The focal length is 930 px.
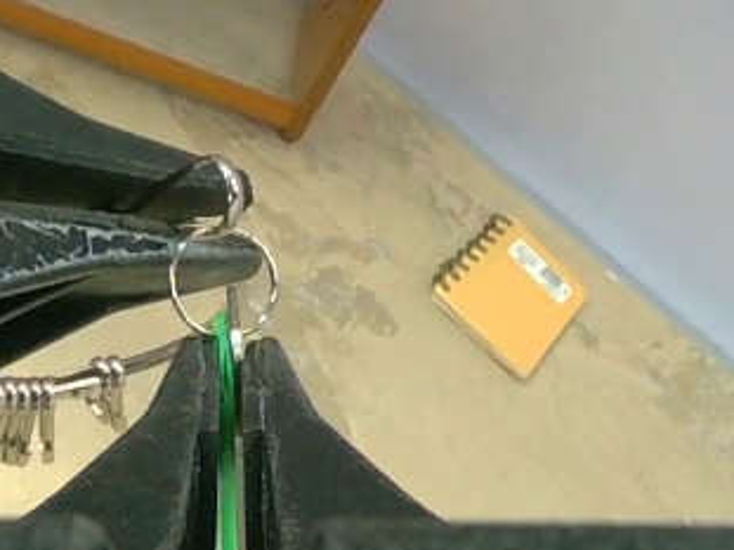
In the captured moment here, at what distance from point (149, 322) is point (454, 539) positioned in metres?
0.49

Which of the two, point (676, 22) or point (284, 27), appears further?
point (284, 27)

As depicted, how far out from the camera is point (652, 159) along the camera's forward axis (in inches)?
27.02

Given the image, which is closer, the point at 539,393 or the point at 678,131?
the point at 539,393

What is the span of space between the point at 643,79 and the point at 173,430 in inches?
24.14

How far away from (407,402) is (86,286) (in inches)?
16.61

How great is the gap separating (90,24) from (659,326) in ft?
1.49

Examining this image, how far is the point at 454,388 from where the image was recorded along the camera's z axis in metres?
0.58

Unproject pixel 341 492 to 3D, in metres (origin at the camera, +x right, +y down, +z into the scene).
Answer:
(-0.003, 0.020, 0.086)

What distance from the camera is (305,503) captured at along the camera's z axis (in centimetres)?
8.2

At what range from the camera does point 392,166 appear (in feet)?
2.18

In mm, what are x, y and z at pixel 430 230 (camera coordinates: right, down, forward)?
(42, -31, 648)

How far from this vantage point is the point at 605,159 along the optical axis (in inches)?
27.72

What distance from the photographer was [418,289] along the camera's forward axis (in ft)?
2.01

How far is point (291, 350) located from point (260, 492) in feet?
1.50

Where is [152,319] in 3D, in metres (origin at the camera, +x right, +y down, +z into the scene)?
(-0.120, 0.025, 0.508)

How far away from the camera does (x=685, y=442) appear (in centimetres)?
64.7

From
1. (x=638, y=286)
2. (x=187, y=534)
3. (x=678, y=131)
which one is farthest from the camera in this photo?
(x=638, y=286)

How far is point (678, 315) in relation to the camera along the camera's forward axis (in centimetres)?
72.5

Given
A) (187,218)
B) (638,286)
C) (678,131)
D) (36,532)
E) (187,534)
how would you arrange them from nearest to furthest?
(36,532) < (187,534) < (187,218) < (678,131) < (638,286)

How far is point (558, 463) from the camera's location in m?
0.59

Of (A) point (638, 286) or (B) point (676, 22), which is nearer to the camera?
(B) point (676, 22)
